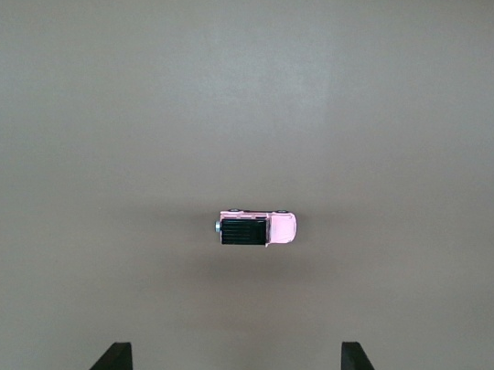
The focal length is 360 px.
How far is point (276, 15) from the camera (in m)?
0.530
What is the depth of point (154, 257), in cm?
61.5
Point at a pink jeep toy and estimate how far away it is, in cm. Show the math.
Location: (240, 227)
Edges: (215, 226), (295, 228)
Size in the image = √((295 - 215)² + (228 - 226)²) = 80 px
Actual size ≈ 13.0 cm
Distance from the camera = focal length · actual size / size in the image = 360 · 13.0 / 80 = 58.5 cm
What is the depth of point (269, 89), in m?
0.554
